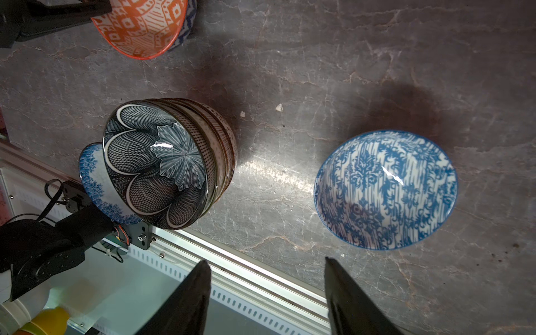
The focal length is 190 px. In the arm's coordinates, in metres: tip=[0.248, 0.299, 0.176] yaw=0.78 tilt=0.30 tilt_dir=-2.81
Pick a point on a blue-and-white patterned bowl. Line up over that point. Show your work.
Blue-and-white patterned bowl: pixel (386, 183)
Going straight down, the gripper lands at: (299, 163)
Gap right in the picture ≈ 0.100 m
Gap up in the picture ≈ -0.011 m
Picture right, in the arm's axes = (cos(yaw), sin(yaw)) = (cos(0.78), sin(0.78)) = (0.711, 0.703)
Picture up, in the arm's axes = (-sin(yaw), cos(yaw)) = (-0.703, 0.711)
Move = gap right × picture right + gap up × picture up = 0.100 × (0.711, 0.703) + (-0.011) × (-0.703, 0.711) = (0.079, 0.062) m
New position = tip + move = (0.248, 0.299) + (0.079, 0.062) = (0.327, 0.361) m
Distance to move = √(0.079² + 0.062²) = 0.100 m
Lined up before the move (within 0.02 m)? 0.100 ≥ 0.02, so no
